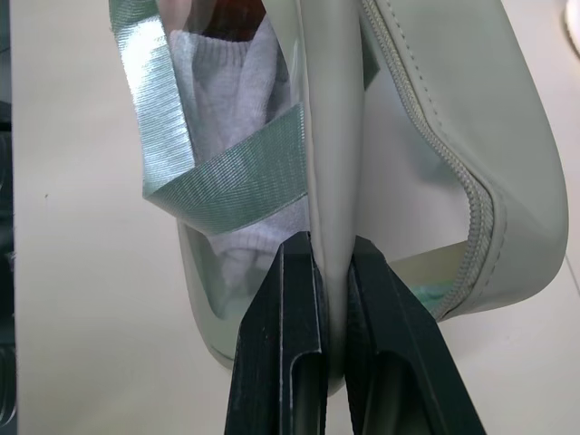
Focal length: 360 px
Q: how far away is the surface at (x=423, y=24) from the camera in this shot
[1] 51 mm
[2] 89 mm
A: [2]
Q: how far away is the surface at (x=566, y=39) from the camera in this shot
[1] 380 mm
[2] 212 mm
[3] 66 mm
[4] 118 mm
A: [1]
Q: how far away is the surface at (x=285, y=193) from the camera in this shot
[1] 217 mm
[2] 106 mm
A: [2]
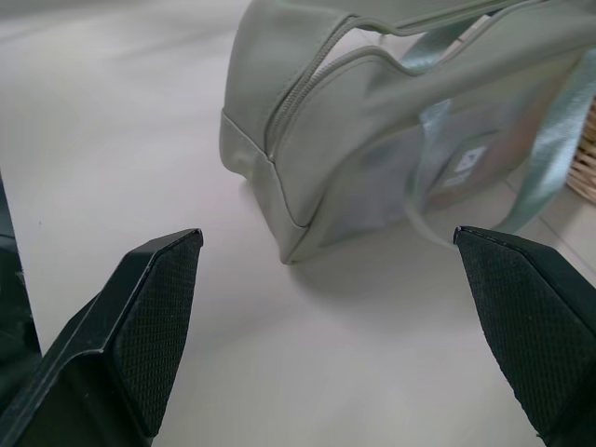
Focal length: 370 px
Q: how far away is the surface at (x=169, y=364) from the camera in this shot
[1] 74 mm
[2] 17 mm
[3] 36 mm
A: [1]
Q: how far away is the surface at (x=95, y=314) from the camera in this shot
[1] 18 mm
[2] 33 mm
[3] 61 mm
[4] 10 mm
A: [3]
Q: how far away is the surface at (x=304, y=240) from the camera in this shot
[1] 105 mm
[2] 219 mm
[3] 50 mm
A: [2]
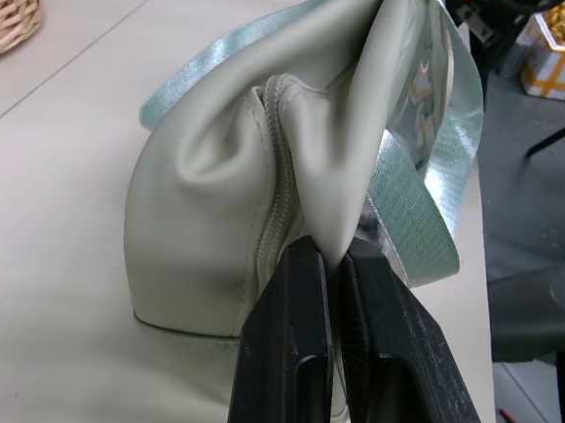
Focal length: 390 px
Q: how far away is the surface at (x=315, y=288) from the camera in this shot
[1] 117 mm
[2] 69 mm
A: [2]
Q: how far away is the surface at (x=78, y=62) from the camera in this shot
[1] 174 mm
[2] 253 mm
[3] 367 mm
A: [3]
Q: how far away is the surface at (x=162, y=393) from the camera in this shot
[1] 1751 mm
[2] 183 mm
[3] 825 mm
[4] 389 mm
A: [2]
